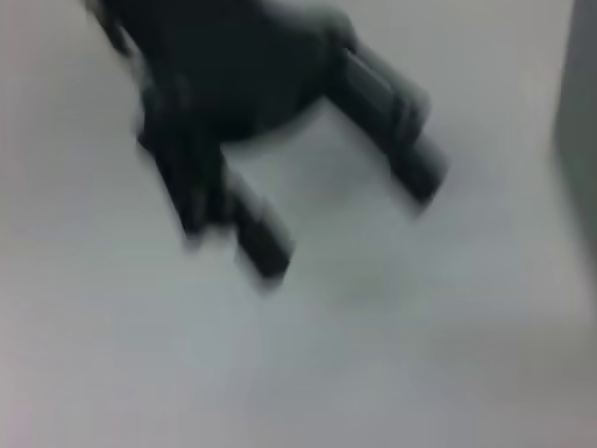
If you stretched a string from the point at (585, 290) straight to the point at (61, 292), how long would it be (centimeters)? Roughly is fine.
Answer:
26 cm.
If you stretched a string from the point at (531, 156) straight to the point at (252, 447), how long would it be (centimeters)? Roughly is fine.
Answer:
22 cm.
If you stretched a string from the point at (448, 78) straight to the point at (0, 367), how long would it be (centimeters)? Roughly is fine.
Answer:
30 cm.
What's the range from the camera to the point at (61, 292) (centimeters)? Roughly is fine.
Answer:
42 cm.
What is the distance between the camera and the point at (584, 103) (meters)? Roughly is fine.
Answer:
0.38 m.
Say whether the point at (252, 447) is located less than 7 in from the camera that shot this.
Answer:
No.
